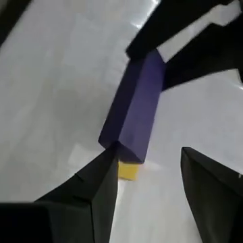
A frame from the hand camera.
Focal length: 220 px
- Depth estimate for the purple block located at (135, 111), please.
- 12.1 centimeters
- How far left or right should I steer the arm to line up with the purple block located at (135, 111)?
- 0.5 centimeters to the left
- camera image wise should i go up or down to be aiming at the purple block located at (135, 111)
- Up
